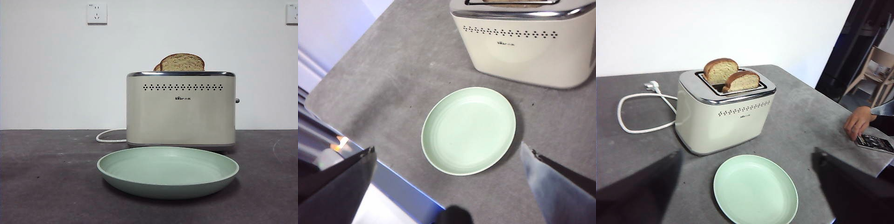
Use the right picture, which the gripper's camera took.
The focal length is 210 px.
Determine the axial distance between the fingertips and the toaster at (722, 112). 13.1 inches.
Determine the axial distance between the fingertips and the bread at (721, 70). 16.9 inches.
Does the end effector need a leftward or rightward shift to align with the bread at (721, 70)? Left.
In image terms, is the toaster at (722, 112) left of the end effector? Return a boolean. True
